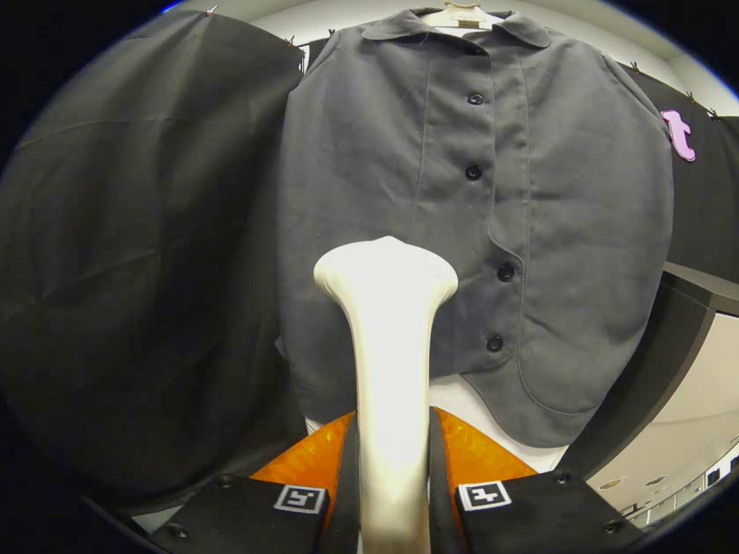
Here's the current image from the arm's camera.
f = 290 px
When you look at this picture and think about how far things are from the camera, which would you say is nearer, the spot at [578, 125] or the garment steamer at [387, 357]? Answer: The garment steamer at [387, 357].
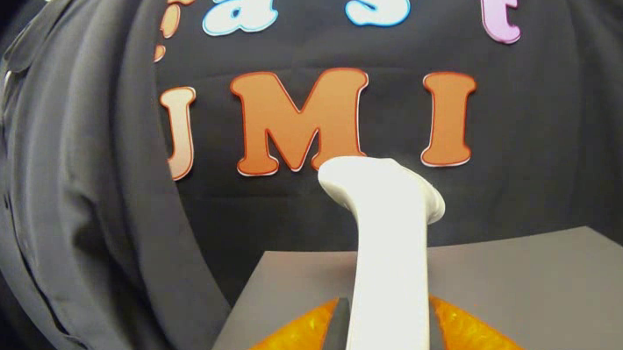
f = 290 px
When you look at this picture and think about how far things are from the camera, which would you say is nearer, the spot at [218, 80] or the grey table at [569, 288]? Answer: The grey table at [569, 288].
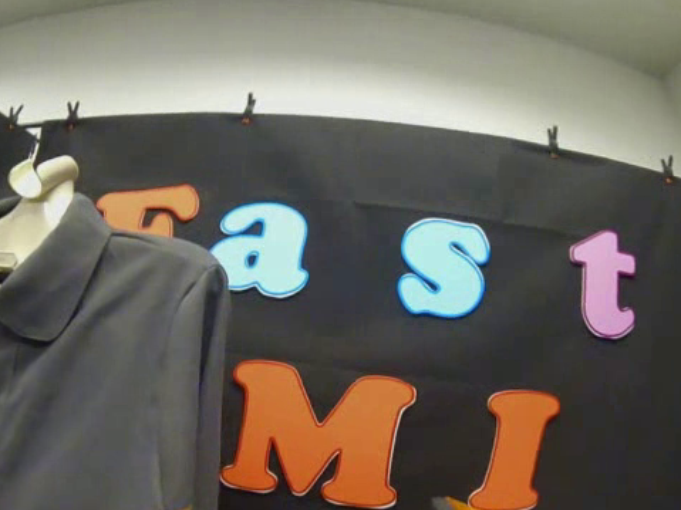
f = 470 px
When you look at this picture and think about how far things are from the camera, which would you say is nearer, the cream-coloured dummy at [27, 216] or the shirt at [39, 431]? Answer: The shirt.
